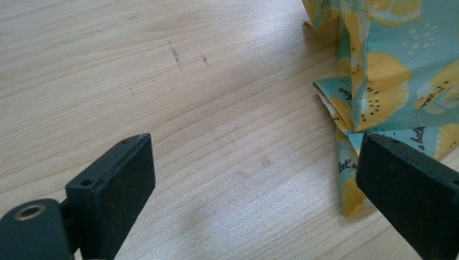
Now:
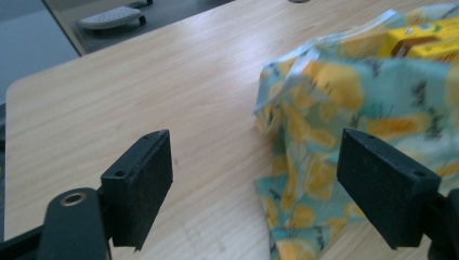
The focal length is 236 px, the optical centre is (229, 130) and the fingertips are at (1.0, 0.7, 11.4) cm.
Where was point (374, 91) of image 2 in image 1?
out of view
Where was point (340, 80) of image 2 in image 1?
out of view
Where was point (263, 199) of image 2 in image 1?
[329, 102]
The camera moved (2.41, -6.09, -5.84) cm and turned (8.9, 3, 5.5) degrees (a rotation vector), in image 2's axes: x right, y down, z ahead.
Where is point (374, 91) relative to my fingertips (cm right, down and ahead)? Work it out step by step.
In image 1: out of view, so can't triangulate
Depth by eye: about 16.1 cm
Right of the camera = (x - centre x) * depth / focal length = (374 - 229) * 16.1 / 236 = 9.9 cm
Down from the camera = (y - centre y) * depth / focal length = (91 - 130) * 16.1 / 236 = -2.7 cm
Offset = (right, down, depth) - fingertips = (9.9, -2.7, 16.1) - (1.0, 0.7, 11.4) = (8.9, -3.4, 4.7) cm
Is that point where the fingertips would close? no
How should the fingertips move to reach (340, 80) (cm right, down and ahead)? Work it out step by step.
In image 1: out of view, so can't triangulate
Depth by eye: about 16.2 cm
Right of the camera = (x - centre x) * depth / focal length = (340 - 229) * 16.2 / 236 = 7.6 cm
Down from the camera = (y - centre y) * depth / focal length = (80 - 130) * 16.2 / 236 = -3.4 cm
Offset = (right, down, depth) - fingertips = (7.6, -3.4, 16.2) - (1.0, 0.7, 11.4) = (6.6, -4.1, 4.8) cm
Is that point where the fingertips would close? no
